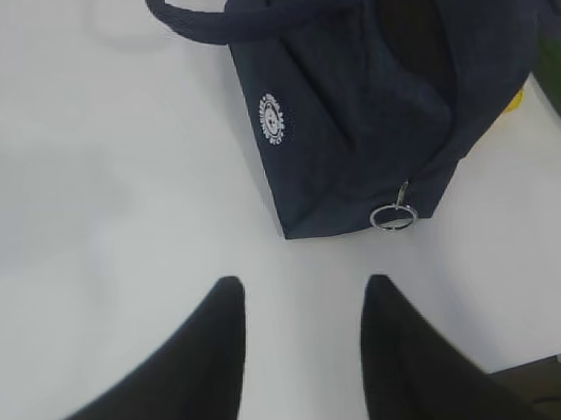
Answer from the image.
the round white logo lateral side vs the fingertips - left
the lunch bag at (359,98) lateral side vs the fingertips - right
remaining stroke from fingertips to the round white logo - 21.1 cm
the lunch bag ahead of fingertips along the gripper's pointing direction - 13.6 cm
Up/down (gripper camera) from the gripper axis to the lunch bag - up
